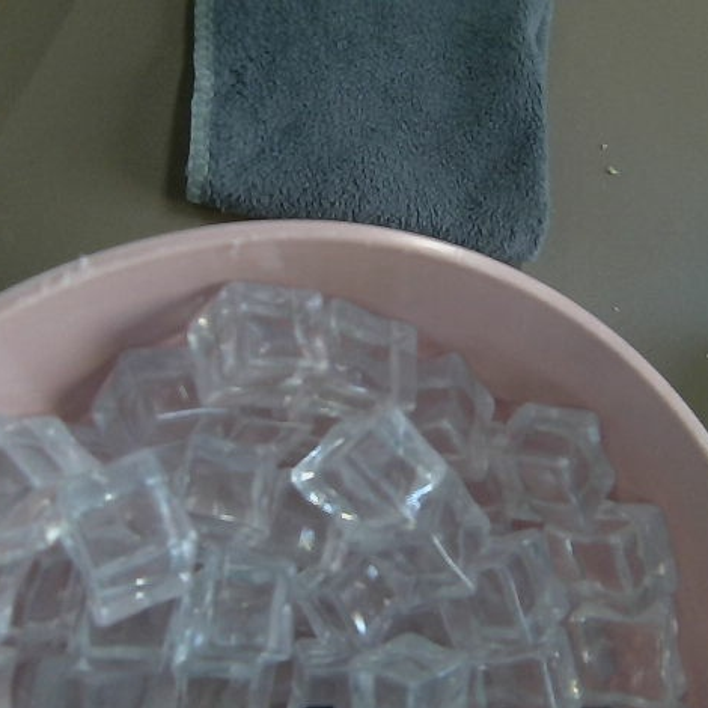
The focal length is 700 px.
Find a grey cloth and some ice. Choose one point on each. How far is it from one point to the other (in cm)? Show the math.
Grey cloth: pixel (368, 112), depth ≈ 23.3 cm
Ice: pixel (130, 541), depth ≈ 14.2 cm
Difference across the image ≈ 12.8 cm
Depth difference = 23.3 − 14.2 = 9.1 cm
Straight-line distance = √(difference across the image² + depth difference²) = √(12.8² + 9.1²) = 15.7 cm
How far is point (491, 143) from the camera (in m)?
0.242
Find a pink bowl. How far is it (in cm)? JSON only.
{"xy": [26, 353], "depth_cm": 12.1}
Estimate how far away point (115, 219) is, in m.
0.212
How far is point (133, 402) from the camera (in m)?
0.149
